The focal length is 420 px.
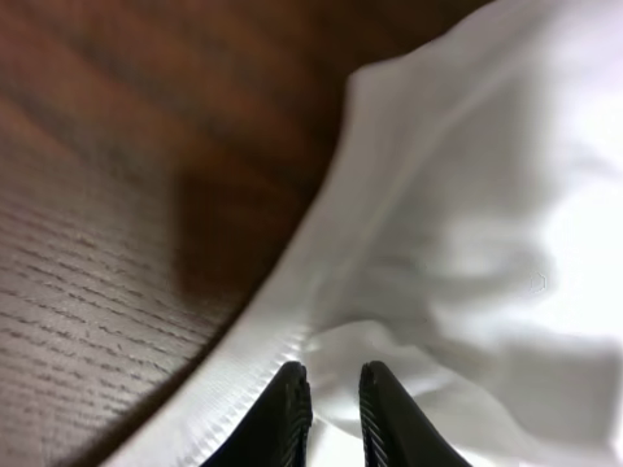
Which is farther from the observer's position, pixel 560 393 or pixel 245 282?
pixel 560 393

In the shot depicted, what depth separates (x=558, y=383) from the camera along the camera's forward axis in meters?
0.138

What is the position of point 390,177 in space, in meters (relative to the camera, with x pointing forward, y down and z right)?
(0.112, -0.015, 0.021)

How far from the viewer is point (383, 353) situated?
0.120 metres

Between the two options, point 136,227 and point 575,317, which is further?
point 575,317

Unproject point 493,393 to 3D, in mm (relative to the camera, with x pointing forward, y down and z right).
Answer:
(134, 52, 59)

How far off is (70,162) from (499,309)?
4.78 inches

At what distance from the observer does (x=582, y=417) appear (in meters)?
0.143

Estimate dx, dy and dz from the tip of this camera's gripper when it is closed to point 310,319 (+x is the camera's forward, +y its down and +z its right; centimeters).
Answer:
(2.2, -1.0, -0.5)

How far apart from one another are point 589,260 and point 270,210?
0.328ft

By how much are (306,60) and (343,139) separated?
0.021 metres

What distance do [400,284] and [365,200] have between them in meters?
0.026

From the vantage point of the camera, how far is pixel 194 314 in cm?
11.2

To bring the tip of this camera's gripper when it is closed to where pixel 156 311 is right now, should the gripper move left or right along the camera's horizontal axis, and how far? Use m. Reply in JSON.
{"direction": "left", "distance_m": 0.044}

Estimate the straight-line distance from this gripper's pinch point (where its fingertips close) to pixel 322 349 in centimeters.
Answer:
2.3

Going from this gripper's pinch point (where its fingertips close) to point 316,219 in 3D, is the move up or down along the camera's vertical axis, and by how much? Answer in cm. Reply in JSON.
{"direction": "up", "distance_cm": 3.7}

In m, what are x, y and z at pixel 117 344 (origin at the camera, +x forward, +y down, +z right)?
(0.110, 0.028, -0.049)

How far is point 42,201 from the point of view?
0.100 metres

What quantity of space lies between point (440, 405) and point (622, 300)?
0.233ft

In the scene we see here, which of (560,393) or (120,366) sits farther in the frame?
(560,393)

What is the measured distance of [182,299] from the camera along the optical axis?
11.1 centimetres

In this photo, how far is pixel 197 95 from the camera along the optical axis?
0.102m

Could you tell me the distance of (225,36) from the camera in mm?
101

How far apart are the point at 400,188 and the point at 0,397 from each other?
113 mm

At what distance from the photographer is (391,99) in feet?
0.354
